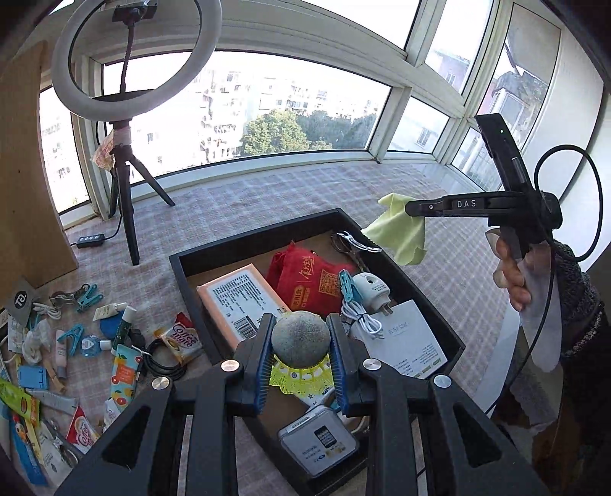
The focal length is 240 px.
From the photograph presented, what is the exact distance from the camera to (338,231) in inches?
18.20

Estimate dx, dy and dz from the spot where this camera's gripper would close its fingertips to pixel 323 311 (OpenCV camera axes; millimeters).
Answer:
(29, 36, 181)

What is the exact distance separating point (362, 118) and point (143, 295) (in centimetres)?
80.6

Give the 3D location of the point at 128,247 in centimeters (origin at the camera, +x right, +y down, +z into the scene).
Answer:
(-28.0, -1.8, 30.3)

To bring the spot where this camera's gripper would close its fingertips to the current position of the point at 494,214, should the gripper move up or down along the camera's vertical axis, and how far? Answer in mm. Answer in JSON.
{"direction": "up", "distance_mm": 73}

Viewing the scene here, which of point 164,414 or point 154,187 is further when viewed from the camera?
point 154,187

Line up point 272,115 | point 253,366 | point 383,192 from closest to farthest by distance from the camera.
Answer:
point 253,366 → point 272,115 → point 383,192

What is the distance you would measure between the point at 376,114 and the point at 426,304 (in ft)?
2.313

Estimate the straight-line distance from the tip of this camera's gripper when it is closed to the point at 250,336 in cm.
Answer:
13.9

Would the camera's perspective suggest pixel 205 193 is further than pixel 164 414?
Yes

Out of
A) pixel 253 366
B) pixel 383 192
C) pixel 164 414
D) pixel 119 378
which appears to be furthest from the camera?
pixel 383 192

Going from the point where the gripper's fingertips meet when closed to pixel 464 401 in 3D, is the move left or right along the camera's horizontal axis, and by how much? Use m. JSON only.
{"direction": "right", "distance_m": 0.051}

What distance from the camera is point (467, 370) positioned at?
1.049ft

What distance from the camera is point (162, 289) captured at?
0.306 metres

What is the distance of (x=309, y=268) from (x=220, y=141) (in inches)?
15.41

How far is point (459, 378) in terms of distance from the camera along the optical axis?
12.09 inches

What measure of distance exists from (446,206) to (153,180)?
438 millimetres

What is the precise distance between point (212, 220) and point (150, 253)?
13.5 cm

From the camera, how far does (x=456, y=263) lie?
52.4cm

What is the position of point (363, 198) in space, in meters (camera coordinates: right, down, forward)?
(0.165, -0.163, 0.603)

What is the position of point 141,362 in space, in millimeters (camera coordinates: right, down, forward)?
(-199, 128, 220)

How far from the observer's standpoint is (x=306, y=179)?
59.8 cm

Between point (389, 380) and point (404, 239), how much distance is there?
241 mm

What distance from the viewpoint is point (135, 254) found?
0.312 metres

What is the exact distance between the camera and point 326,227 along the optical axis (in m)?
0.461

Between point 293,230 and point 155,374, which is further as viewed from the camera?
point 293,230

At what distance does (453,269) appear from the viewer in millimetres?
503
